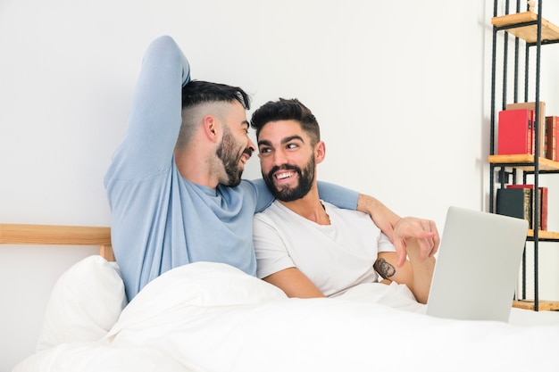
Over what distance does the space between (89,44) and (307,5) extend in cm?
91

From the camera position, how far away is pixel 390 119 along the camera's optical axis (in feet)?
8.05

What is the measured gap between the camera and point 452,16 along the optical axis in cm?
282

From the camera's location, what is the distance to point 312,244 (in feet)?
5.58

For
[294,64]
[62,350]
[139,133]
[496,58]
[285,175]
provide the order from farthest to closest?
[496,58]
[294,64]
[285,175]
[139,133]
[62,350]

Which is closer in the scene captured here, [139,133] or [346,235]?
[139,133]

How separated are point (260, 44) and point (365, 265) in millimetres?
755

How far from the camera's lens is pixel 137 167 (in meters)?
1.33

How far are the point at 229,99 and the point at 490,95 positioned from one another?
1.93 metres

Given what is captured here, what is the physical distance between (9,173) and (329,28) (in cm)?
128

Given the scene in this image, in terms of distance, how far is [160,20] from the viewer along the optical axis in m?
1.63

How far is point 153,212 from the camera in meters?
1.36

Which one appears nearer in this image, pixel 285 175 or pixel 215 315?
pixel 215 315

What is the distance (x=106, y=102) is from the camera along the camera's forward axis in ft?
4.94

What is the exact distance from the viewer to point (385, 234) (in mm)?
1828

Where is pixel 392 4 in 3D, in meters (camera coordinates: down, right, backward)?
(-0.72, 0.45, -2.50)

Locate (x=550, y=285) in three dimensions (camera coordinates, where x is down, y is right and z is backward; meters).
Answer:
(0.55, 1.50, -3.48)

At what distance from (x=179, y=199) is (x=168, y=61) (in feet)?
1.00

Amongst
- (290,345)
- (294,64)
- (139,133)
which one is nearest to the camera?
(290,345)

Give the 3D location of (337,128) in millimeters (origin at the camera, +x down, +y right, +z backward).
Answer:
(-204, 206, -2217)

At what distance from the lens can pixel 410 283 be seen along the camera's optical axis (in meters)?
1.78

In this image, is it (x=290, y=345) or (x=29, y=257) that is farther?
(x=29, y=257)

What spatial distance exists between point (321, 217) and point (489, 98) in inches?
64.9
